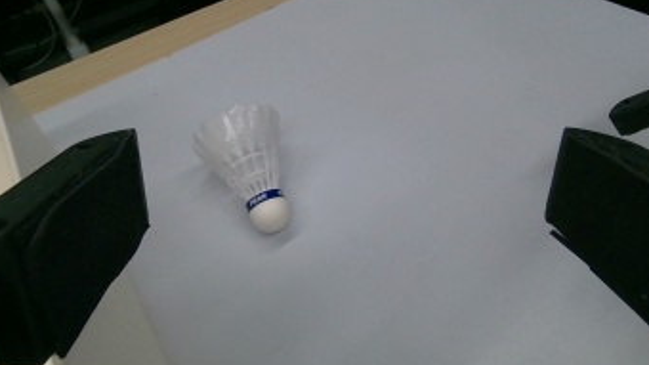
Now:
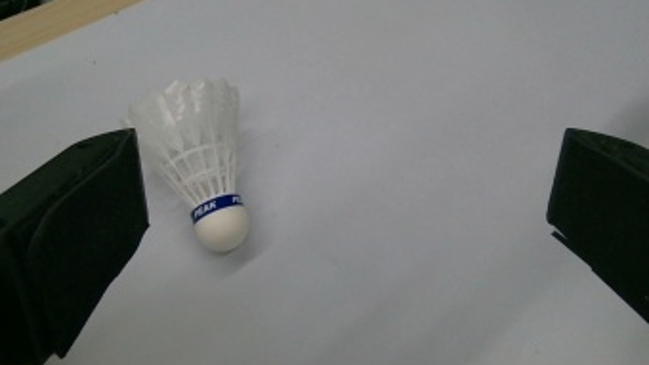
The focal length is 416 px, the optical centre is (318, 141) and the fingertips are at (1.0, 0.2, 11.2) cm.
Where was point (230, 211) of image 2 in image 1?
[275, 201]
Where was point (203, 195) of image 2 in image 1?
[256, 189]
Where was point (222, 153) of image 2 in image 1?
[269, 158]
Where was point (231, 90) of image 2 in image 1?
[274, 113]
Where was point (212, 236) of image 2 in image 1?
[263, 220]
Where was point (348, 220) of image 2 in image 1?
[366, 211]
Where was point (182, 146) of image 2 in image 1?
[241, 153]
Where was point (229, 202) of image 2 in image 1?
[275, 194]
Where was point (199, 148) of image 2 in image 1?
[253, 154]
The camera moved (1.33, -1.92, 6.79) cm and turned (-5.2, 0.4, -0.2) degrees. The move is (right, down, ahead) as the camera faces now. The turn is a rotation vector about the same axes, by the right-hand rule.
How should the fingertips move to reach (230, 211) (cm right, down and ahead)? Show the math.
In image 1: (275, 201)
Lens distortion: small
Without the rotation = (275, 201) rotated by (5.2, -0.4, 0.2) degrees = (272, 163)
Disparity in y = 163 - 211 = -48 px
Pixels from centre = 163 - 141 = 22 px
Depth = (focal length × move down - pixels from centre × move ahead) / disparity = (416 × (-1.92) - 22 × 6.79) / (-48) = (-798.72 - 149.38) / (-48) = -948.1 / (-48) = 19.8 cm
Right of the camera = (x - centre x) × depth / focal length = (230 - 318) × 19.8 / 416 = -4.2 cm
Down from the camera = (y - centre y) × depth / focal length = (211 - 141) × 19.8 / 416 = 3.3 cm
Offset = (right, down, depth) - fingertips = (-4.2, 3.3, 19.8) - (1.0, 0.2, 11.2) = (-5.2, 3.1, 8.6) cm
Between the fingers? no
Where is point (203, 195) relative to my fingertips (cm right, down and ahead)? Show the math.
In image 1: (256, 189)
Lens distortion: small
Without the rotation = (256, 189) rotated by (5.2, -0.4, 0.2) degrees = (253, 151)
Disparity in x = 253 - 203 = 50 px
Pixels from centre = 253 - 318 = -65 px
Depth = (focal length × move right - pixels from centre × move ahead) / disparity = (416 × 1.33 - (-65) × 6.79) / 50 = (553.28 - (-441.35)) / 50 = 994.63 / 50 = 19.9 cm
Right of the camera = (x - centre x) × depth / focal length = (203 - 318) × 19.9 / 416 = -5.5 cm
Down from the camera = (y - centre y) × depth / focal length = (195 - 141) × 19.9 / 416 = 2.6 cm
Offset = (right, down, depth) - fingertips = (-5.5, 2.6, 19.9) - (1.0, 0.2, 11.2) = (-6.5, 2.4, 8.7) cm
Between the fingers? no
